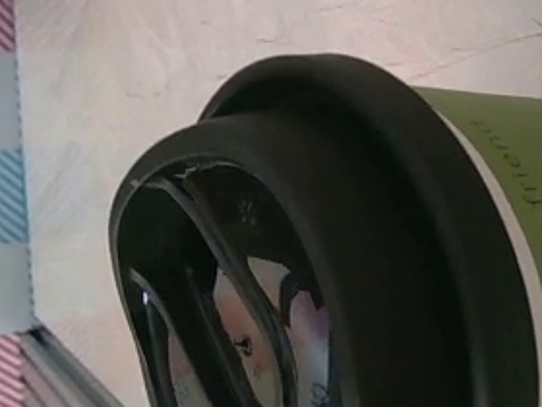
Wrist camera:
Could you tell me how far apart point (484, 297) and point (506, 264) really are? Reply in plain English.
=> Estimated: 0.2 inches.
How much extra depth does point (76, 400) have over point (250, 144)? Reply in plain English.
=> Something like 20.2 inches.
Length of the straight line joining point (250, 144) and point (119, 39)? Reply in plain English.
=> Roughly 14.9 inches.
which one closer to camera, point (210, 192) or point (119, 39)? Reply in plain English.
=> Point (210, 192).
Judge whether point (506, 264) lies more than 5 inches away from the camera.
=> No
Which of point (484, 297) and point (138, 239) is the camera farther from? Reply in plain English.
=> Point (138, 239) is deeper.
Quick check: how far is point (210, 192) from point (138, 239)? Reply in plain English.
=> I get 1.0 inches.
